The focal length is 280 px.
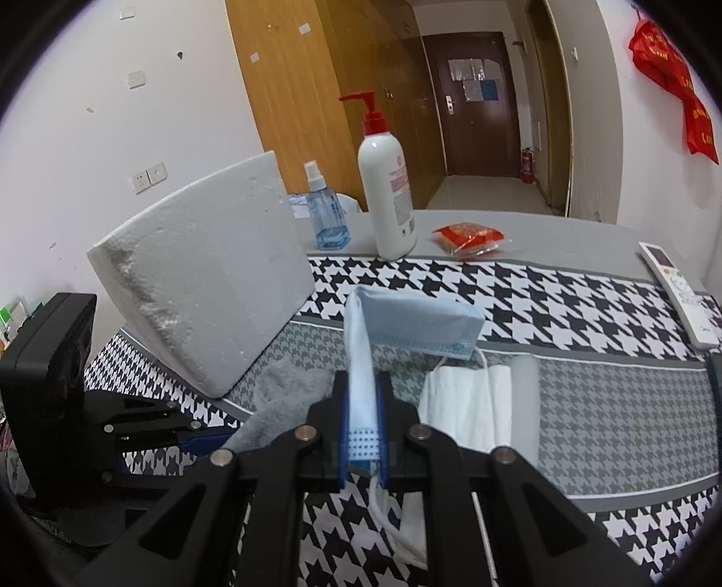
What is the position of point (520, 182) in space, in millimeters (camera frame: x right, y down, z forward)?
(1993, -1564, 2779)

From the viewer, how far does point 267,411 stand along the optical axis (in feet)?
0.509

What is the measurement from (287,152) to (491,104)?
2.810 m

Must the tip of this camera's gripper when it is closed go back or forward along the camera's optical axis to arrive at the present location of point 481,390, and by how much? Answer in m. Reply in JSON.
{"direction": "forward", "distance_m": 0.020}

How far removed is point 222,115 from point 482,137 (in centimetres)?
308.6

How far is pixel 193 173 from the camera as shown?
1041 millimetres

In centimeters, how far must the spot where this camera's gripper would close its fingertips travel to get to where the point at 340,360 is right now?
9.4

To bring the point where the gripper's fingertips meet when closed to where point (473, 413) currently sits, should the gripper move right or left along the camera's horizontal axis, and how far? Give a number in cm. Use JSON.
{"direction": "right", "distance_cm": 6.2}

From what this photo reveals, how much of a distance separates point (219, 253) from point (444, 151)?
12.417 ft

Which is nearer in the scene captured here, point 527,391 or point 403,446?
point 403,446

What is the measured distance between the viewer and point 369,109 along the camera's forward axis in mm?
243

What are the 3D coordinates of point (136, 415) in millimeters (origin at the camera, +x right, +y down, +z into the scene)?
(-151, 72, 129)

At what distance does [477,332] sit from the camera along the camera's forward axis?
160mm

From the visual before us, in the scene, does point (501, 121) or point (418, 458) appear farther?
point (501, 121)

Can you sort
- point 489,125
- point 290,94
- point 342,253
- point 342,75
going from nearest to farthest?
point 342,253 → point 342,75 → point 290,94 → point 489,125

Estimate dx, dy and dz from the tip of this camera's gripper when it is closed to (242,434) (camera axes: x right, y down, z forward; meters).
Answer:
(-0.073, 0.041, 0.016)

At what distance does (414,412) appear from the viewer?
0.093 m

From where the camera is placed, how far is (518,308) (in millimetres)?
218

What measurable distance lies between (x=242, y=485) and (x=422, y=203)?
8.513ft

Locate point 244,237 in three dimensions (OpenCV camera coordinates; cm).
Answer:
(-9.6, -5.8, 21.0)

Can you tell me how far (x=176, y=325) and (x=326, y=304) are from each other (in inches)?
6.14

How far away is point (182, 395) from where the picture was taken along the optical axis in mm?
222

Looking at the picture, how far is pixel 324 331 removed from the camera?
25.4 cm

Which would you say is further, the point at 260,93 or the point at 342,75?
the point at 260,93

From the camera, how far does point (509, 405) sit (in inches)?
5.43

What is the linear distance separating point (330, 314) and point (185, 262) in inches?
5.81

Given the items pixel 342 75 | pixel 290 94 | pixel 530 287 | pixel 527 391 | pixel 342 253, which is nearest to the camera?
pixel 527 391
